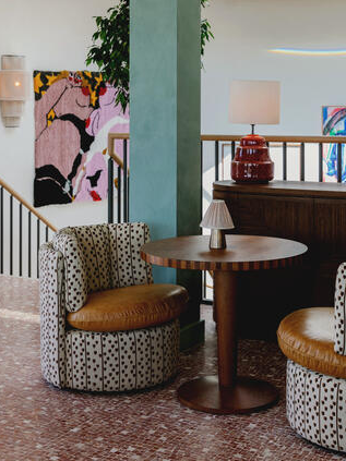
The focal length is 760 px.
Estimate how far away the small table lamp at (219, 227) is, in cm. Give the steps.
Endpoints: (208, 205), (225, 247)
Real span ≈ 25.4 cm
Apparent span = √((225 − 208)² + (247 − 205)²) = 45 px
Depth = focal length × real span ÷ apparent span = 760 × 25.4 ÷ 45 = 429.0 cm
